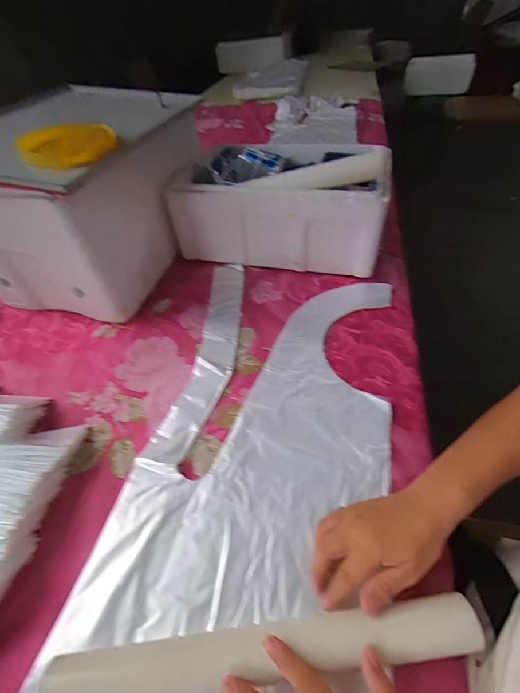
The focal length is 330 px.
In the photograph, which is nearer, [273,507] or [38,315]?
[273,507]

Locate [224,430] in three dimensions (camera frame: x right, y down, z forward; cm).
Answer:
(-4.8, 11.3, 44.0)

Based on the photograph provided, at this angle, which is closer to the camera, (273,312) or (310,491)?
(310,491)

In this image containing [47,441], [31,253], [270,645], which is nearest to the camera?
[270,645]

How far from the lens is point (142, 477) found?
400 mm

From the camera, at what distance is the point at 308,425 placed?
1.421ft

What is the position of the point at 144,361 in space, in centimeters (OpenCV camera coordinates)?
(-18.9, 2.4, 52.9)

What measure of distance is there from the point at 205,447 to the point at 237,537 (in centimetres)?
11.4

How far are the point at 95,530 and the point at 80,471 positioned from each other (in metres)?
0.08

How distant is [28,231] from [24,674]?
500 mm

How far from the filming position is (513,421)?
13.11 inches

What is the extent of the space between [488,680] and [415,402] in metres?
0.27

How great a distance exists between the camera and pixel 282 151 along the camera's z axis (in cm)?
68.4

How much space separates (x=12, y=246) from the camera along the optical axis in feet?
1.61

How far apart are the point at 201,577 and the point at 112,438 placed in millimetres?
211

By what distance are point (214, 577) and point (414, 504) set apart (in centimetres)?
21.3

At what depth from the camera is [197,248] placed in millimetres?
655

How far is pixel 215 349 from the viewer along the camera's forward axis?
519mm

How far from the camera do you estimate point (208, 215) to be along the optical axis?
596 millimetres

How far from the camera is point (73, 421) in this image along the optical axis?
463 mm

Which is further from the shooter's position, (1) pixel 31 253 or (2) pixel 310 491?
(1) pixel 31 253

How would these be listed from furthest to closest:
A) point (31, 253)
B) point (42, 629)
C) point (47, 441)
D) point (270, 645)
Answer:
point (31, 253), point (47, 441), point (42, 629), point (270, 645)

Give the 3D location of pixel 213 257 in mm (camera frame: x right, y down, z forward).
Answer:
(-94, -182, 665)
